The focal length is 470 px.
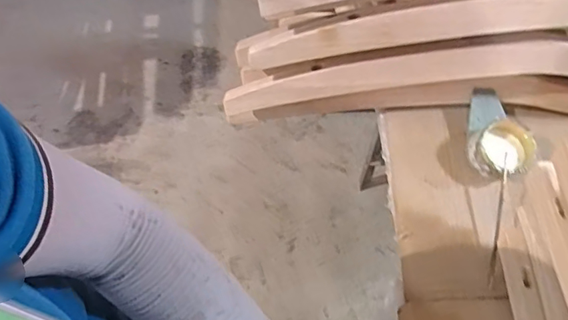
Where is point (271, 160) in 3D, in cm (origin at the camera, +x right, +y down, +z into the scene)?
(-4.1, 0.0, 158.8)

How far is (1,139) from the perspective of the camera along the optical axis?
0.227m

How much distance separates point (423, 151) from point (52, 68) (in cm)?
158.3

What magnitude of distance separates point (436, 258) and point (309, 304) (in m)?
0.750

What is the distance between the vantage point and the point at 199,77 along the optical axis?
1.778 m

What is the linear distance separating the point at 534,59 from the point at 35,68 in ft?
5.722

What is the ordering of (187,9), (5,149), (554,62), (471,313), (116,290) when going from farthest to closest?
(187,9), (554,62), (471,313), (116,290), (5,149)

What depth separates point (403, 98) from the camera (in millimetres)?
766

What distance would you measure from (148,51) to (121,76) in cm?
14.9

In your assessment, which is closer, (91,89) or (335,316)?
(335,316)

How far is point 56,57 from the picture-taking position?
184.7cm

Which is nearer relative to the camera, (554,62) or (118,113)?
(554,62)

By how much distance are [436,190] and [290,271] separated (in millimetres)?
770

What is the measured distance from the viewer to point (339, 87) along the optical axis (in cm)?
71.3

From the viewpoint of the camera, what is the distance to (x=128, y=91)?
1730 millimetres

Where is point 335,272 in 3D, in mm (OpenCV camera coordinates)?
(149, 329, 1366)

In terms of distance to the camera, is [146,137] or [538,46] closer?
[538,46]

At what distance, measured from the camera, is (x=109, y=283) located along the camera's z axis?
327 mm

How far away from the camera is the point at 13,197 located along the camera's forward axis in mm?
221

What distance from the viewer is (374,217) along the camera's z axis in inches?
56.47

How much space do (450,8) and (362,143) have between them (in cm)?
98.7

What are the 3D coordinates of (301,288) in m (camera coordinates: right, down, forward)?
(0.051, 0.372, 1.352)

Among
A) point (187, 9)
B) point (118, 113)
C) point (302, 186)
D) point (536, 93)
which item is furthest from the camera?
point (187, 9)
